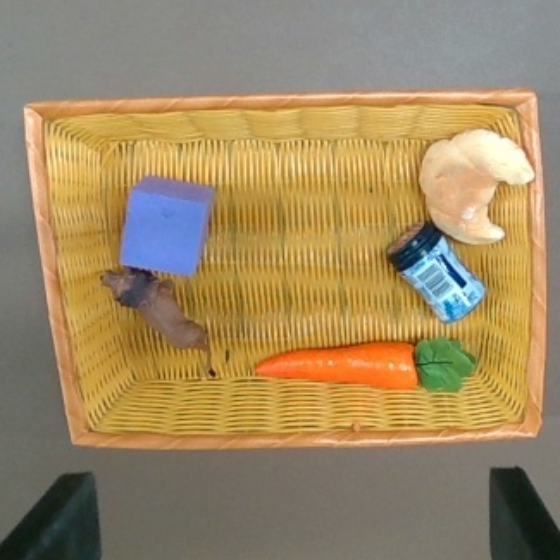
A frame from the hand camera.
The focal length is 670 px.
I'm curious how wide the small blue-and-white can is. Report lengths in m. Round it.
0.04 m.
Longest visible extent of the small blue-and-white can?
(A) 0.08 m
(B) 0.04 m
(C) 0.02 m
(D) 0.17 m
(A)
